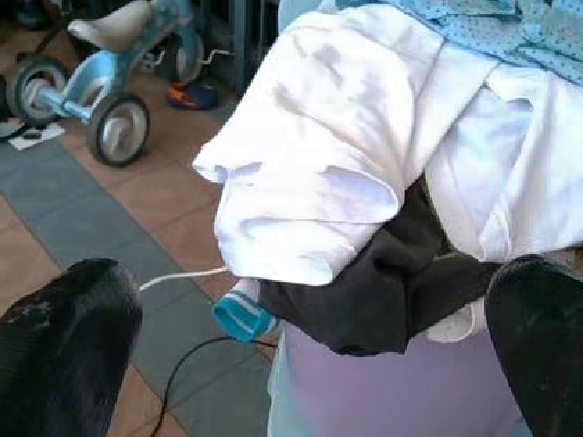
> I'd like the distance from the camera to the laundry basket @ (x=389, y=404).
Depth: 0.461 m.
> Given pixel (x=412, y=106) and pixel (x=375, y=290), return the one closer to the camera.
It's pixel (x=375, y=290).
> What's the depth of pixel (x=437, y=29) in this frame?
0.394 m.
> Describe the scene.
A heap of clothes, including white, black and blue patterned fabric, sits in and over a pale container between two dark gripper fingers. The floor is tiled in brownish and grey tones, with cables running across it. A light blue child's ride-on with wheels stands at the upper left, near a dark blue and orange shoe-like item.
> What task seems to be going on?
Handling laundry, perhaps picking up clothes
